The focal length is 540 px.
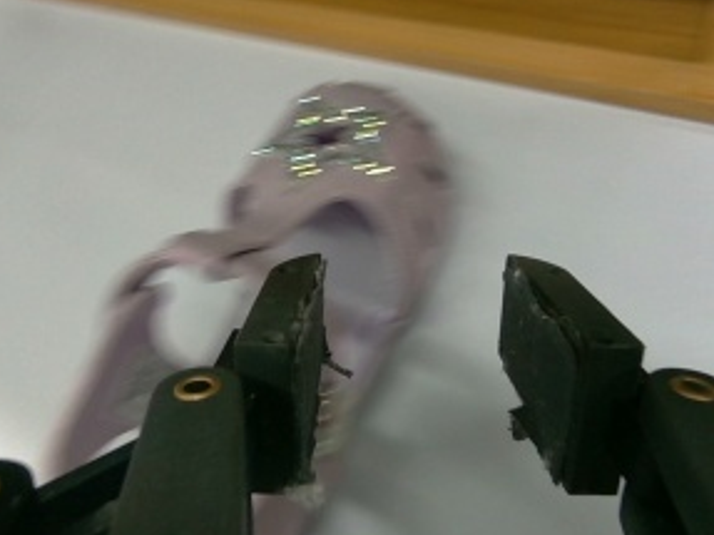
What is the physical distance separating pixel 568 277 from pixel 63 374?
0.183 m

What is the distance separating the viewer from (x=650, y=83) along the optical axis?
20.1cm

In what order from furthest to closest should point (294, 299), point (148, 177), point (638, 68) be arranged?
point (148, 177)
point (638, 68)
point (294, 299)

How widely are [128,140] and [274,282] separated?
206 mm

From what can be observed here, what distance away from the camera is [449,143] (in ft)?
0.717

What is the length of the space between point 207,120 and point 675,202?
20.0 cm

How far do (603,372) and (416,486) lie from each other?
0.099m

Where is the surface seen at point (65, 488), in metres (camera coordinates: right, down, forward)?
(-0.034, 0.026, 0.064)

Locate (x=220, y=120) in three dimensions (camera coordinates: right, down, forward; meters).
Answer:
(-0.064, -0.069, 0.254)

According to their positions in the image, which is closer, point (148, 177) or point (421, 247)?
point (421, 247)

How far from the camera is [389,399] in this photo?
169mm

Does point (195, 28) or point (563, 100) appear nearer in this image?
point (563, 100)

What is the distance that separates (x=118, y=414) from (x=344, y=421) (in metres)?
0.072

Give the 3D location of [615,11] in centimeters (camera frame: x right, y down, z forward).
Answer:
(11.3, -11.2, 23.2)

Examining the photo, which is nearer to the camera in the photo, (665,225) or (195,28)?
(665,225)

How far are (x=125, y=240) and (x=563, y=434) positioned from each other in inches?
7.88

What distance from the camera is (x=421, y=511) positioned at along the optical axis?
15.1 centimetres

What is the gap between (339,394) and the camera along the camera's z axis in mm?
167

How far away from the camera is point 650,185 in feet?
0.621

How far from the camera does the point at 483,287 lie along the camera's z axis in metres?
0.182

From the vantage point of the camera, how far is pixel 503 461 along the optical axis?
153 millimetres

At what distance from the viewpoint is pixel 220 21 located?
289 millimetres

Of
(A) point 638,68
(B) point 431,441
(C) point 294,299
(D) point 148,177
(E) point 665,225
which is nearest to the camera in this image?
(C) point 294,299
